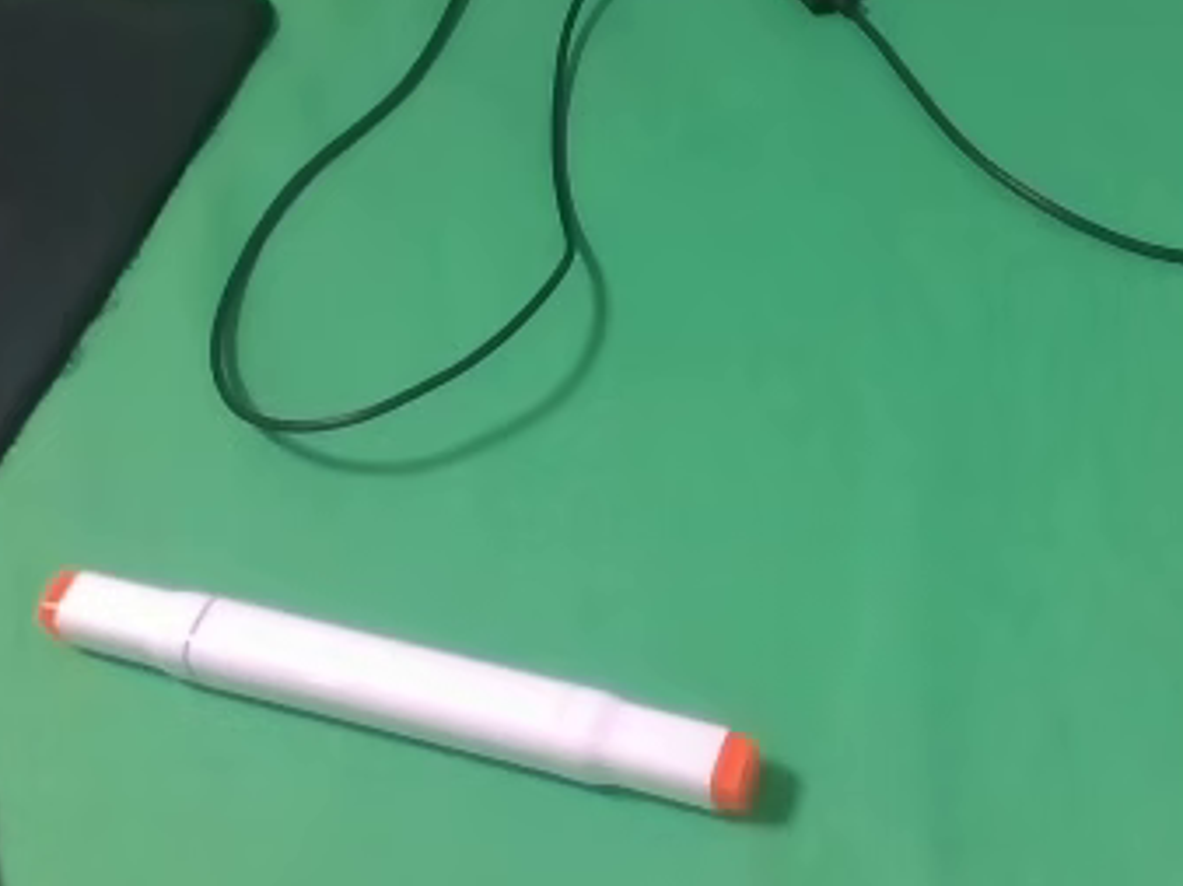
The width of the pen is 17 mm.
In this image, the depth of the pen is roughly 411 mm.
